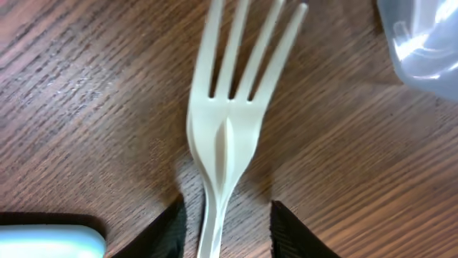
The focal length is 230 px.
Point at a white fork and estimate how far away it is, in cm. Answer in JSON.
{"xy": [223, 136], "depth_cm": 8.0}
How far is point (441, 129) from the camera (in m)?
0.102
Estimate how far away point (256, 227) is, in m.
0.108
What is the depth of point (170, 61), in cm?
7.2
